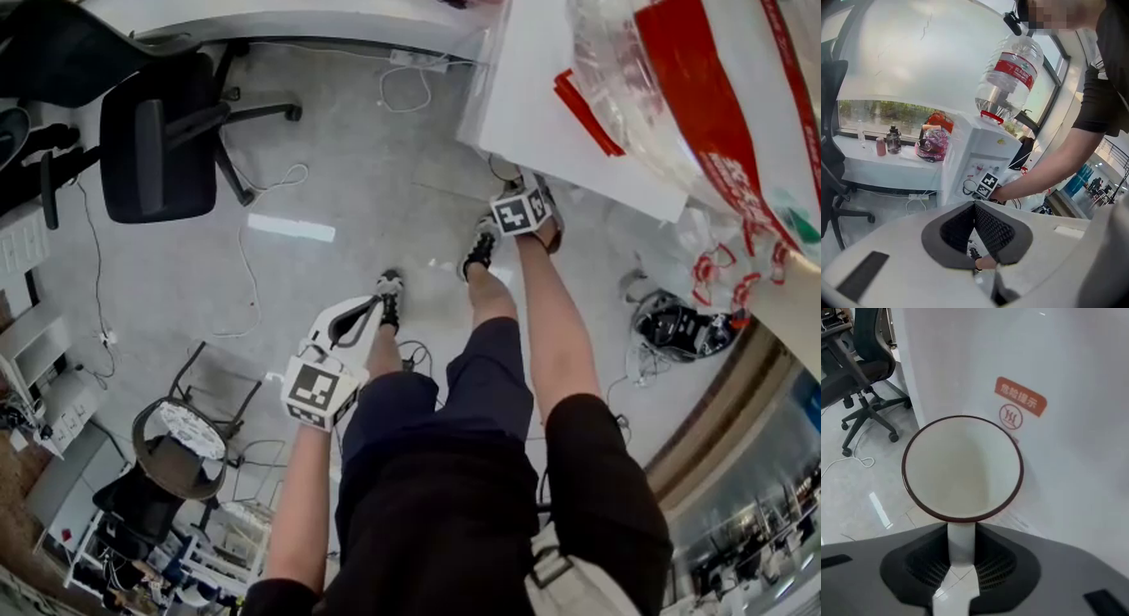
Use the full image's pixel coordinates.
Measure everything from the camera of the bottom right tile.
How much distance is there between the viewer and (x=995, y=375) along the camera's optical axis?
66 mm

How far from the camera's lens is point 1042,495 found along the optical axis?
3.61 inches

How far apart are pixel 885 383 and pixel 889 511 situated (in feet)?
5.005

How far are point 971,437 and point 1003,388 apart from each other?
0.147 feet

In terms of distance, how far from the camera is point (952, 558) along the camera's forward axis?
0.291 ft

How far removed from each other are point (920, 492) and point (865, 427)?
3.847 feet

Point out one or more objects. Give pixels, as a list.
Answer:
- cup (962, 469)
- dispenser (1096, 378)

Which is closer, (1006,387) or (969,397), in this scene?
(1006,387)

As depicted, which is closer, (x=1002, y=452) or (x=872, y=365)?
(x=1002, y=452)

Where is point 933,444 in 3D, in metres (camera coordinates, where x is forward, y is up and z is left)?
(0.097, 0.015, 0.034)

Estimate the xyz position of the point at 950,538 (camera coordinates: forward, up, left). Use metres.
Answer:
(0.086, -0.061, 0.019)

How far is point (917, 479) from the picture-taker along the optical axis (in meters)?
0.087

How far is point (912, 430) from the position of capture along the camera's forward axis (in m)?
0.820

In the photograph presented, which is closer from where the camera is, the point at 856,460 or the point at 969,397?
the point at 969,397

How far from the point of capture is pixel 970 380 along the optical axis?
7.8cm

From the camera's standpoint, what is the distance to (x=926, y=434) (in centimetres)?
9.6

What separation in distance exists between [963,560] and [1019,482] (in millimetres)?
82

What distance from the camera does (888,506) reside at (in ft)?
1.765
